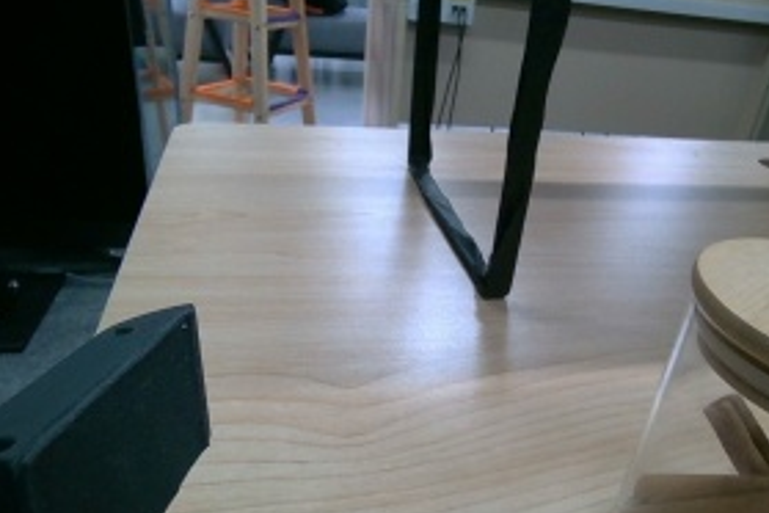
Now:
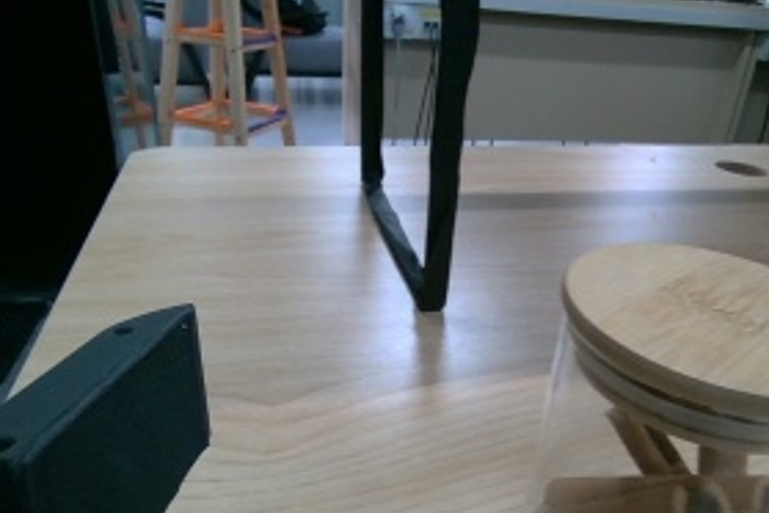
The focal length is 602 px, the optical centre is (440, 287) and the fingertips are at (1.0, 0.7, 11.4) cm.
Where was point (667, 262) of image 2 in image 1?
out of view
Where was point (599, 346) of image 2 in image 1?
[750, 344]
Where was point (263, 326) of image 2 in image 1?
[327, 307]
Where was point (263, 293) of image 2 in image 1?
[323, 274]
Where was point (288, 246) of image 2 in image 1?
[342, 227]
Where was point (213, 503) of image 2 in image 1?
[300, 485]
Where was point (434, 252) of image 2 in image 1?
[503, 239]
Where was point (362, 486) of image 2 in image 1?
[446, 474]
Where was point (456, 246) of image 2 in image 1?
[524, 235]
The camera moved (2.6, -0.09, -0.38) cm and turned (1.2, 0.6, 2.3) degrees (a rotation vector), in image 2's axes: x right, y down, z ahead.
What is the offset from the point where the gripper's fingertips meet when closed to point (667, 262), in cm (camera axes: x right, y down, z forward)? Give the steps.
In image 1: out of view, so can't triangulate
Depth by eye ≈ 15.5 cm
Right of the camera = (x - centre x) * depth / focal length = (667 - 440) * 15.5 / 602 = 5.8 cm
Down from the camera = (y - centre y) * depth / focal length = (262 - 287) * 15.5 / 602 = -0.6 cm
From the fingertips = (right, down, depth) - fingertips = (5.8, -0.6, 15.5) - (1.0, 0.7, 11.4) = (4.8, -1.3, 4.1) cm
Between the fingers? no
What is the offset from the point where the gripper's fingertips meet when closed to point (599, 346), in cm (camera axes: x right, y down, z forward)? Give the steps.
In image 1: (750, 344)
Lens distortion: small
Corrected for the turn = (750, 344) rotated by (-1.2, -0.6, -2.3) degrees = (745, 344)
Disparity in x = 745 - 599 = 146 px
Pixels from centre = 745 - 440 = 305 px
Depth = (focal length * move right - pixels from centre * move ahead) / disparity = (602 * 2.6 - 305 * (-0.38)) / 146 = (1565.2 - (-115.9)) / 146 = 1681.1 / 146 = 11.5 cm
Right of the camera = (x - centre x) * depth / focal length = (599 - 440) * 11.5 / 602 = 3.0 cm
Down from the camera = (y - centre y) * depth / focal length = (346 - 287) * 11.5 / 602 = 1.1 cm
From the fingertips = (right, down, depth) - fingertips = (3.0, 1.1, 11.5) - (1.0, 0.7, 11.4) = (2.0, 0.4, 0.1) cm
Between the fingers? maybe
